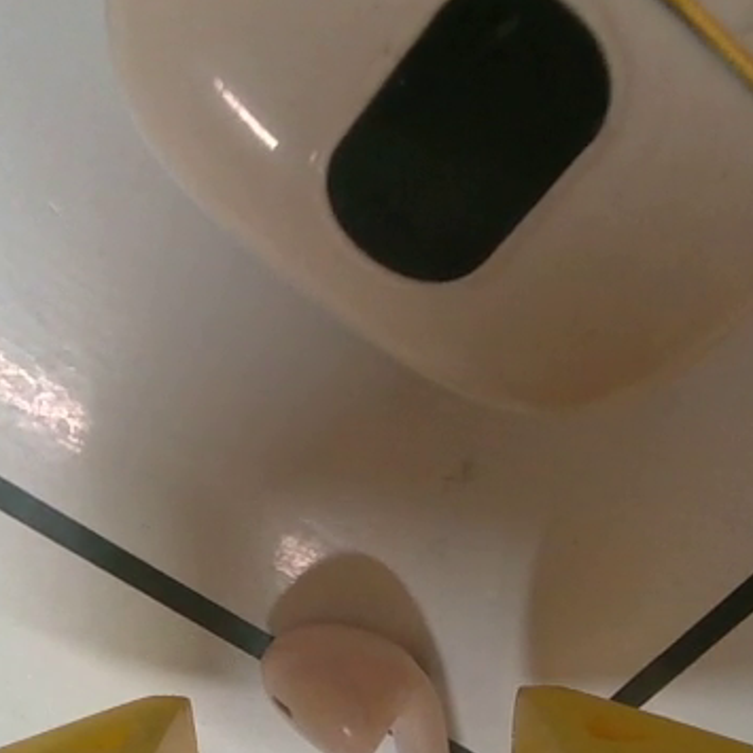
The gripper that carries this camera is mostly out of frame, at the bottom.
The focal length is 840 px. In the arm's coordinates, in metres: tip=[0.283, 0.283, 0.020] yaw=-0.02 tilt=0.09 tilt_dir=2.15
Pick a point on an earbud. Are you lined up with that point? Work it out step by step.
Earbud: at (348, 688)
Going straight down, the gripper lands at: (351, 724)
Error right in the picture ≈ 0.000 m
Error up in the picture ≈ 0.003 m
Picture right, in the arm's axes = (cos(yaw), sin(yaw)) = (cos(-0.02), sin(-0.02)) = (1.000, -0.020)
Picture up, in the arm's axes = (-sin(yaw), cos(yaw)) = (0.020, 1.000)
Move = error right × picture right + error up × picture up = 0.000 × (1.000, -0.020) + 0.003 × (0.020, 1.000) = (0.000, 0.003) m
New position = tip + move = (0.283, 0.283) + (0.000, 0.003) = (0.283, 0.286) m
Length of the move = √(0.000² + 0.003²) = 0.003 m
Lined up (within 0.02 m)? 0.003 < 0.02, so yes
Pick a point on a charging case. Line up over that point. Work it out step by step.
Charging case: at (505, 132)
Going straight down, the gripper lands at: (351, 724)
Error right in the picture ≈ 0.012 m
Error up in the picture ≈ 0.063 m
Picture right, in the arm's axes = (cos(yaw), sin(yaw)) = (cos(-0.02), sin(-0.02)) = (1.000, -0.020)
Picture up, in the arm's axes = (-sin(yaw), cos(yaw)) = (0.020, 1.000)
Move = error right × picture right + error up × picture up = 0.012 × (1.000, -0.020) + 0.063 × (0.020, 1.000) = (0.013, 0.063) m
New position = tip + move = (0.283, 0.283) + (0.013, 0.063) = (0.296, 0.346) m
Length of the move = √(0.013² + 0.063²) = 0.064 m
Lined up already (within 0.02 m)? 0.064 ≥ 0.02, so no
